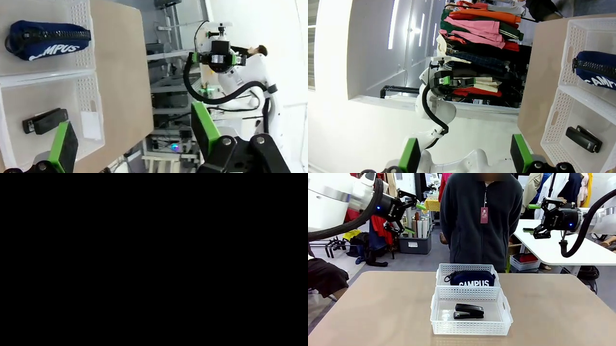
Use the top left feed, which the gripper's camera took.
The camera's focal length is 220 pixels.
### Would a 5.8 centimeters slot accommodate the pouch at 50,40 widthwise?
No

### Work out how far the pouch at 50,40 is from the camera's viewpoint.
Approx. 43.0 centimeters

